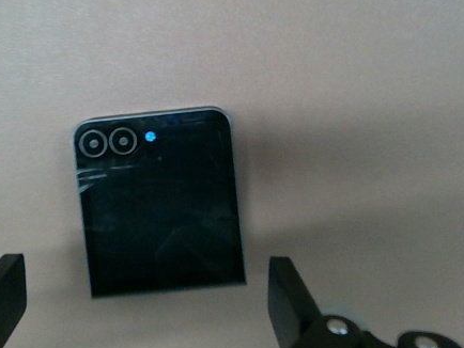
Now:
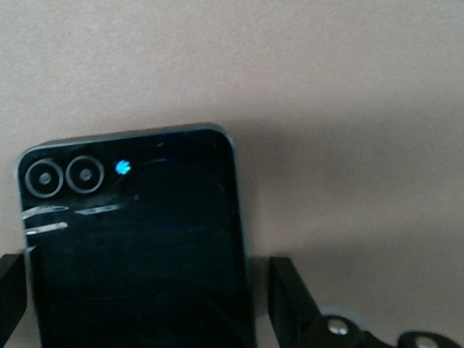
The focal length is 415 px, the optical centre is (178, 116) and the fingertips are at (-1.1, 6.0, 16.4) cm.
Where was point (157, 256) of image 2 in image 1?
[175, 202]
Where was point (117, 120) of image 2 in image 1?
[144, 103]
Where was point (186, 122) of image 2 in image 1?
[196, 105]
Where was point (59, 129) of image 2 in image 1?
[101, 109]
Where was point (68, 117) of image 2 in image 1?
[107, 101]
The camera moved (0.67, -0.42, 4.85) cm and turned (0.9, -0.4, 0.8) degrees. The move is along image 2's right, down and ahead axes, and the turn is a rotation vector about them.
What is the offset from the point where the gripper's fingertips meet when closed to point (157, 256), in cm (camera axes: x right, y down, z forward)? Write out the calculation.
Same point in image 1: (175, 202)
Lens distortion: small
Without the rotation = (175, 202) rotated by (-0.9, 0.4, -0.8) degrees = (179, 209)
Shift in y = 209 - 256 = -47 px
Pixels from centre = 209 - 116 = 93 px
Depth = (focal length * move down - pixels from centre * move ahead) / shift = (415 * (-0.42) - 93 * 4.85) / (-47) = (-174.3 - 451.05) / (-47) = -625.35 / (-47) = 13.3 cm
Right of the camera = (x - centre x) * depth / focal length = (157 - 178) * 13.3 / 415 = -0.7 cm
Down from the camera = (y - centre y) * depth / focal length = (256 - 116) * 13.3 / 415 = 4.5 cm
Offset = (right, down, depth) - fingertips = (-0.7, 4.5, 13.3) - (-1.1, 6.0, 16.4) = (0.4, -1.5, -3.1) cm
Would the fingertips close on that exact spot? no
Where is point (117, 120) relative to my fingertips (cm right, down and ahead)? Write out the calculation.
Same point in image 1: (144, 103)
Lens distortion: small
Without the rotation = (144, 103) rotated by (-0.9, 0.4, -0.8) degrees = (147, 110)
Shift in x = 147 - 117 = 30 px
Pixels from centre = 147 - 178 = -31 px
Depth = (focal length * move right - pixels from centre * move ahead) / shift = (415 * 0.67 - (-31) * 4.85) / 30 = (278.05 - (-150.35)) / 30 = 428.4 / 30 = 14.3 cm
Right of the camera = (x - centre x) * depth / focal length = (117 - 178) * 14.3 / 415 = -2.1 cm
Down from the camera = (y - centre y) * depth / focal length = (120 - 116) * 14.3 / 415 = 0.1 cm
Offset = (right, down, depth) - fingertips = (-2.1, 0.1, 14.3) - (-1.1, 6.0, 16.4) = (-1.0, -5.9, -2.1) cm
Would the fingertips close on that exact spot? no
